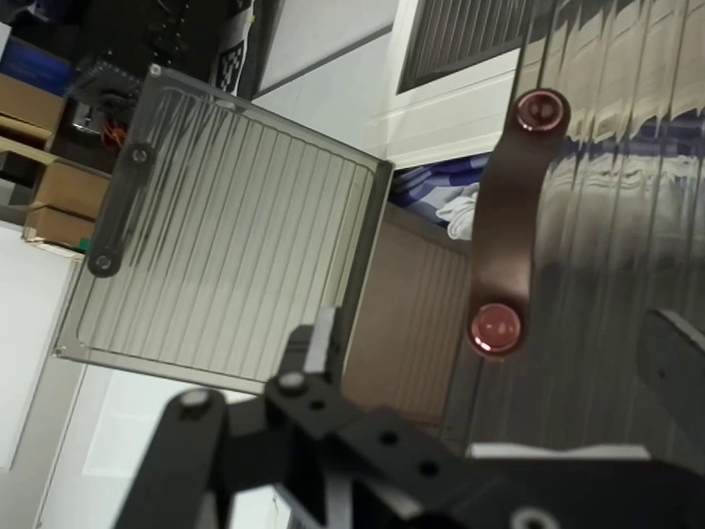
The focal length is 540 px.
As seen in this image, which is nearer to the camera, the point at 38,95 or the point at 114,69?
the point at 114,69

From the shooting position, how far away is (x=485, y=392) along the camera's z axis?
0.56 m

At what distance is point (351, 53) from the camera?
1127 millimetres

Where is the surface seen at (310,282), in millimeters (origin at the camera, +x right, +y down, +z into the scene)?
(-33, 14, 424)

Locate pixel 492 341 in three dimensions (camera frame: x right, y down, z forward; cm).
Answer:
(4.6, 2.5, 17.6)

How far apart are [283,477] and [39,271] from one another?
226.8cm

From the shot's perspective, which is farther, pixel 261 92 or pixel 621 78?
pixel 261 92

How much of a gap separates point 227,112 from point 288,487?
33.3 centimetres

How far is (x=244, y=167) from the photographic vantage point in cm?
40.6

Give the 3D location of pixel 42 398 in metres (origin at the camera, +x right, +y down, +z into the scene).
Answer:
(-1.166, 0.508, 2.115)

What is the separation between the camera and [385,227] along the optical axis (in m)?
0.50

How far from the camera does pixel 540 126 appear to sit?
0.620ft

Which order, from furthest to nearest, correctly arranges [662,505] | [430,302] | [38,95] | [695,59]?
[38,95] > [430,302] > [695,59] > [662,505]

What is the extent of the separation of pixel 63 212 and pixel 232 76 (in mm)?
794

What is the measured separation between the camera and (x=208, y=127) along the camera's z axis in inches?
15.55

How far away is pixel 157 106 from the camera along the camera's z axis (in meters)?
0.38

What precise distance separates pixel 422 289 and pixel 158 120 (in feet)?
0.91

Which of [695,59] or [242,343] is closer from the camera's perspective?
[695,59]

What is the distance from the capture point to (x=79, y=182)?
1.91 metres

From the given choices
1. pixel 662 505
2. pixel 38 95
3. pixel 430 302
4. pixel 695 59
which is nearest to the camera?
pixel 662 505

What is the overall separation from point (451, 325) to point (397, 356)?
70 mm

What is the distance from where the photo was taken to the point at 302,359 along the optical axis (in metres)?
0.13

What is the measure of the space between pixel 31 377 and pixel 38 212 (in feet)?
2.10
